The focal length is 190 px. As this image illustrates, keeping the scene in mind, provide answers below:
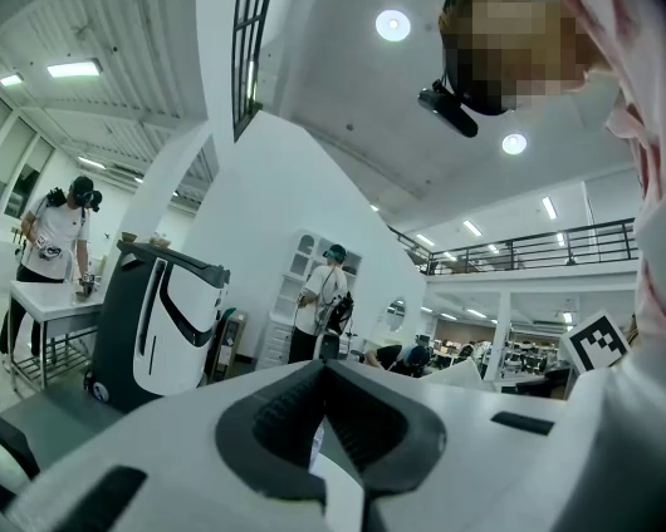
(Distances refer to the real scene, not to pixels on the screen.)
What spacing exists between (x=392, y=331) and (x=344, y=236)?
176.2 cm

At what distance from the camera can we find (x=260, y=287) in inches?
88.10

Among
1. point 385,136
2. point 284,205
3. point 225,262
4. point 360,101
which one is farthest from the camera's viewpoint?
point 385,136

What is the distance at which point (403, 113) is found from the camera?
12.765ft

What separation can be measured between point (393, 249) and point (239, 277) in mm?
2454

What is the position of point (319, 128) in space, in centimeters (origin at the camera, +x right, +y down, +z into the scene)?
(-36.0, -425.4, 510.3)

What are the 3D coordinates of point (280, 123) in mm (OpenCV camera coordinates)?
(-809, -2304, 2564)

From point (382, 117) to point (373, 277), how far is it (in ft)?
14.267

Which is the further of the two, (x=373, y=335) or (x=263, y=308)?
(x=373, y=335)

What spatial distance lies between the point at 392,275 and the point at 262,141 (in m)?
2.956

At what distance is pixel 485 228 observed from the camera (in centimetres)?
607.3

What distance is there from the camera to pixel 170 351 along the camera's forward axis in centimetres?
76.4

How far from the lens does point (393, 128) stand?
4412mm

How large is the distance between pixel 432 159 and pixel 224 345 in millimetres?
6533

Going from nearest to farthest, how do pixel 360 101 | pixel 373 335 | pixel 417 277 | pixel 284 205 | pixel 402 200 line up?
1. pixel 284 205
2. pixel 373 335
3. pixel 417 277
4. pixel 360 101
5. pixel 402 200

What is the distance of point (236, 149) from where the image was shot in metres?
2.270

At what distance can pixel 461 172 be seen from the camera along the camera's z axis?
486.4cm

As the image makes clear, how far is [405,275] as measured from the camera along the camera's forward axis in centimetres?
323.7

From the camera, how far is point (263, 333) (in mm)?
2040

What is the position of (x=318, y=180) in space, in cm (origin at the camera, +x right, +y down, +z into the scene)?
(-20.9, -130.4, 271.6)

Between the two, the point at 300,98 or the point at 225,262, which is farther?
the point at 300,98

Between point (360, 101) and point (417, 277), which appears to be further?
point (360, 101)

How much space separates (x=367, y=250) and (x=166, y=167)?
2678 mm
